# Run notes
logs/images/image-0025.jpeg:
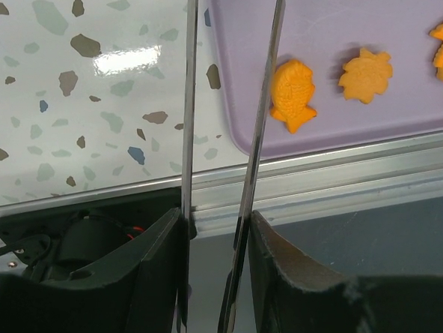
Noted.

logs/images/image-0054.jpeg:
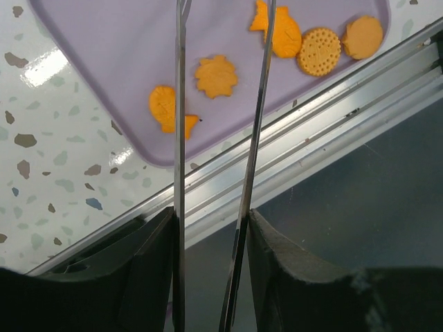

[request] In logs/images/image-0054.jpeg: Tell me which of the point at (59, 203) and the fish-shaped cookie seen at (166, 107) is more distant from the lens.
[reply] The point at (59, 203).
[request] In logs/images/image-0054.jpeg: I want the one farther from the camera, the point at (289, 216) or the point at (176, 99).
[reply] The point at (289, 216).
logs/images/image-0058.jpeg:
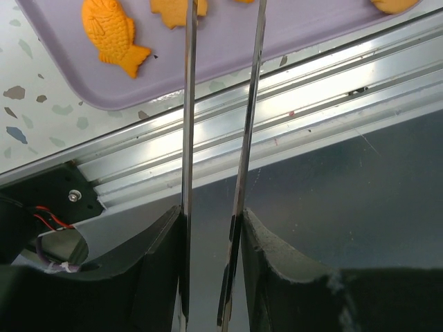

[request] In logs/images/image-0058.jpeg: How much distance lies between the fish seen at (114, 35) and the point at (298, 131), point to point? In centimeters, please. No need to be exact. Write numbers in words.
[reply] Eighteen centimetres.
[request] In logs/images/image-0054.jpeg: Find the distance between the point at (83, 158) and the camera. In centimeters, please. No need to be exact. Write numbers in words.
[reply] Thirty centimetres.
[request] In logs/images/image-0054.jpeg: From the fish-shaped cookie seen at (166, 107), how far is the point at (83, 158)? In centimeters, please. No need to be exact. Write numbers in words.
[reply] Twelve centimetres.
